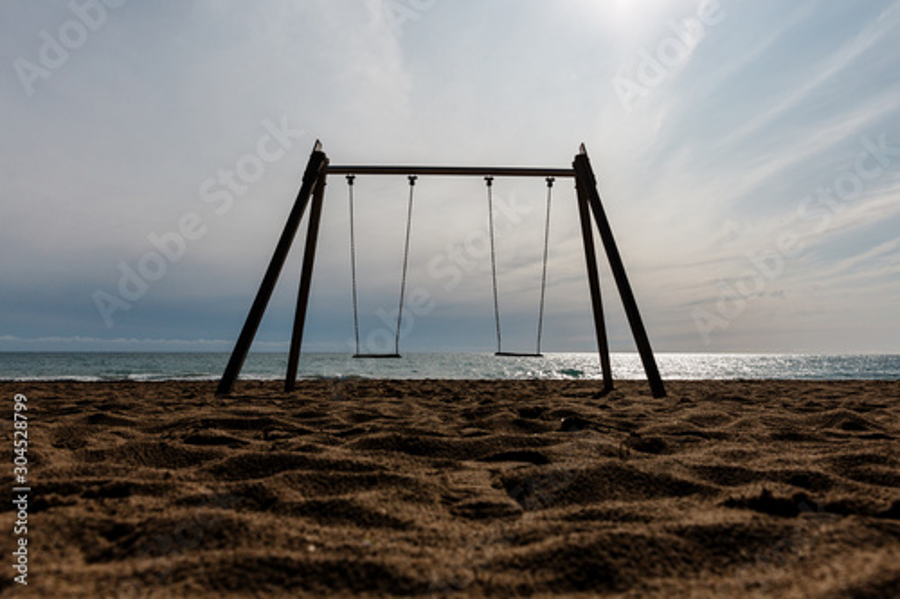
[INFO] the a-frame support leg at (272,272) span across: 0.1 meters
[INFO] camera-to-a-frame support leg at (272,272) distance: 4.7 meters
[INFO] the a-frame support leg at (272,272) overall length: 2.2 meters
